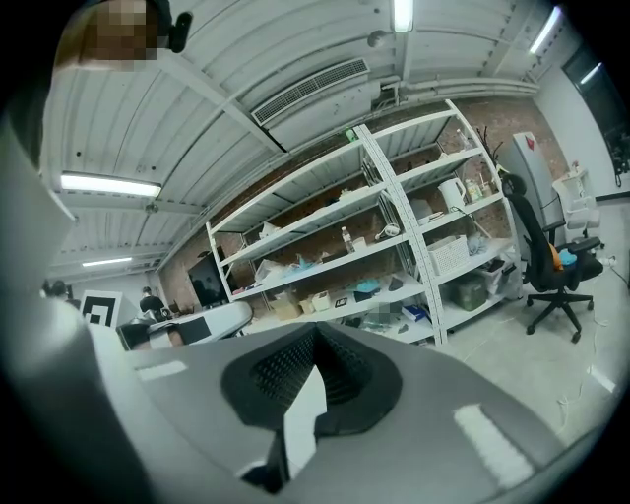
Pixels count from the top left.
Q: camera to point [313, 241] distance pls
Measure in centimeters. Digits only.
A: 182.9
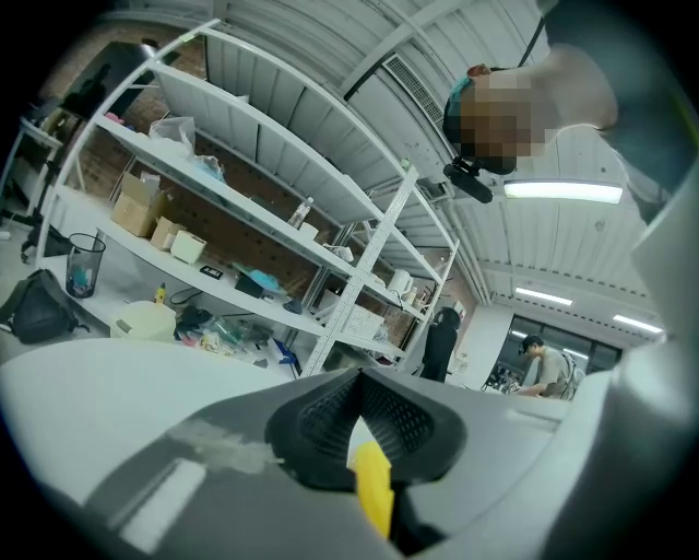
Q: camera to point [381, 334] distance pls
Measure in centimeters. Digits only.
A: 135.5
